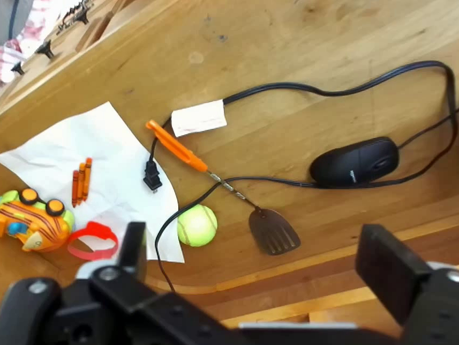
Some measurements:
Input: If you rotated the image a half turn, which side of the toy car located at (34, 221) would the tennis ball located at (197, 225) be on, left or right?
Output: left
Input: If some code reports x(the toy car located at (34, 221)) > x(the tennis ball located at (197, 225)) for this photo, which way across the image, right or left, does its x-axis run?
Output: left
